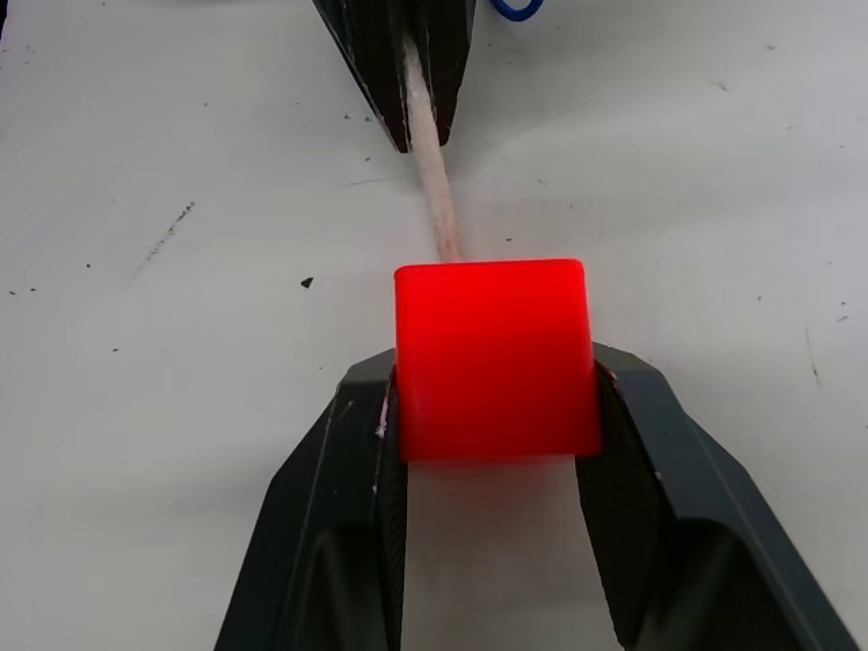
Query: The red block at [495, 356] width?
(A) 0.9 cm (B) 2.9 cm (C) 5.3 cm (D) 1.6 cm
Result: (B)
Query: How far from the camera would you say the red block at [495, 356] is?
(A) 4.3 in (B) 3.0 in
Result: (B)
